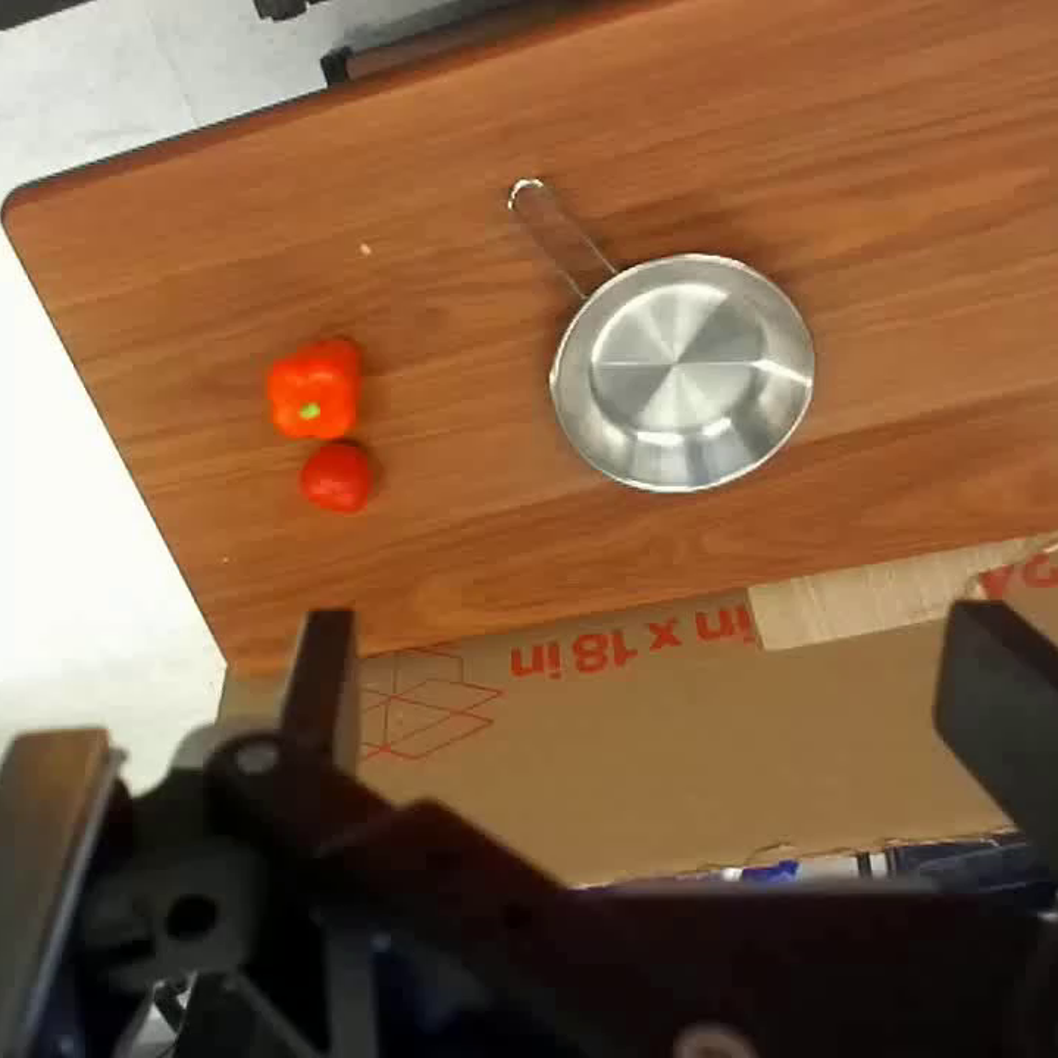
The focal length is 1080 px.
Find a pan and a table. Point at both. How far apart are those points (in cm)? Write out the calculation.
Pan: at (682, 371), depth ≈ 58.6 cm
Table: at (961, 221), depth ≈ 53.8 cm
Gap across the image ≈ 14.6 cm
Depth gap = 58.6 - 53.8 = 4.8 cm
Total distance = √(gap across the image² + depth gap²) = √(14.6² + 4.8²) = 15.4 cm
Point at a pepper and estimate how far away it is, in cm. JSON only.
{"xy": [294, 390], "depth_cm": 55.1}
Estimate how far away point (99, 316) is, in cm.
60.4
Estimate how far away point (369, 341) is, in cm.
60.0
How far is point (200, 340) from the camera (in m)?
0.607
